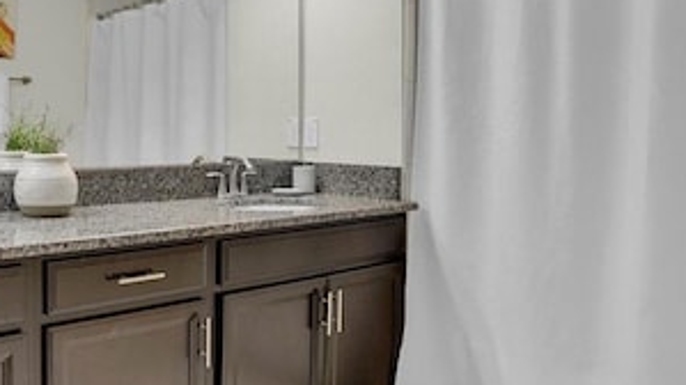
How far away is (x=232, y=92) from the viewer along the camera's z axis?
8.81ft

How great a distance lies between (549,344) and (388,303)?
0.51m

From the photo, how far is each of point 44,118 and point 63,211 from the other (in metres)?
0.35

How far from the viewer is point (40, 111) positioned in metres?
2.01

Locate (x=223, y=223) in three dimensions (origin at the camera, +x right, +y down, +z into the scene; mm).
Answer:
(-338, 88, 1909)

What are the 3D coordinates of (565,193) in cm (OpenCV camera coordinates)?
(64, -1, 228)

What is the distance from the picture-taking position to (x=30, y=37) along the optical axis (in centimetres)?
198

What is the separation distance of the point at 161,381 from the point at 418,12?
1.56m

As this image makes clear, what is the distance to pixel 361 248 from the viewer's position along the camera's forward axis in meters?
2.42

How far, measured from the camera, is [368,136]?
104 inches

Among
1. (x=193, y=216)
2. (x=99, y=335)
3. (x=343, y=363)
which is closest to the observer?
(x=99, y=335)

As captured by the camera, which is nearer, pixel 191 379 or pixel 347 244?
pixel 191 379

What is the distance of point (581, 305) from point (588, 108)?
589mm

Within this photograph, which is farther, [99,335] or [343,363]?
[343,363]

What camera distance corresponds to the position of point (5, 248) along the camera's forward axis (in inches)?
55.4

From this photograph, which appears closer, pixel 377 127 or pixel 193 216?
pixel 193 216

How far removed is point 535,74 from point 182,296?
51.2 inches

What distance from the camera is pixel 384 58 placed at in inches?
101

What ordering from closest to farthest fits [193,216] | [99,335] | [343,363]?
1. [99,335]
2. [193,216]
3. [343,363]

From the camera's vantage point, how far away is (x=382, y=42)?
256cm

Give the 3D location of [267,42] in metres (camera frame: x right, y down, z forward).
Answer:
(-0.31, -0.61, 2.74)

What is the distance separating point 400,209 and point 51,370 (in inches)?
53.1

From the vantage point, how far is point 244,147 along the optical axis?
8.90 ft
